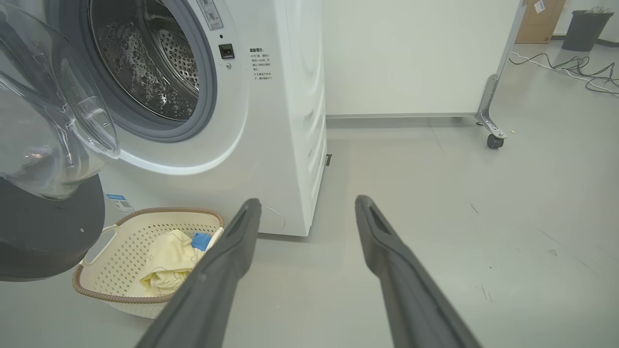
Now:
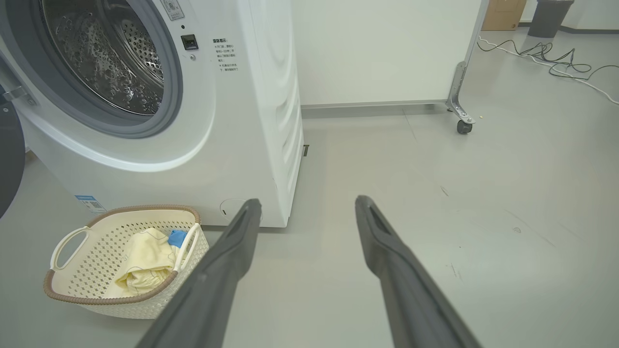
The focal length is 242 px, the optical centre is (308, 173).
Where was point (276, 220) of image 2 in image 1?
[298, 229]
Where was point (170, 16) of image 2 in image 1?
[210, 25]
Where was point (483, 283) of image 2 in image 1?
[516, 309]
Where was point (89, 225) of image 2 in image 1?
[118, 223]
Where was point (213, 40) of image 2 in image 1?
[250, 50]
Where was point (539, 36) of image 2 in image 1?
[574, 49]
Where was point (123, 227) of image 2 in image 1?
[149, 227]
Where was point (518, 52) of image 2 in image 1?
[552, 66]
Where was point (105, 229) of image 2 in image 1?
[133, 228]
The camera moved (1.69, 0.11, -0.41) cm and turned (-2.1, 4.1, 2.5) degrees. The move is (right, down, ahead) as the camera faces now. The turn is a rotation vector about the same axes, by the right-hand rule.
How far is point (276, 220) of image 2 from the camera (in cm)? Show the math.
Match in image 1: (298, 229)
Lens distortion: small
Without the rotation = (298, 229) rotated by (2.1, -4.1, -2.5) degrees = (283, 221)
Disparity in x = 283 - 276 = 7 px, too small to triangulate
Estimated depth ≈ 59.8 cm
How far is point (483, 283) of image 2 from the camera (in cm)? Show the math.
Match in image 1: (516, 309)
Lens distortion: too large to triangulate
Estimated depth ≈ 49.6 cm
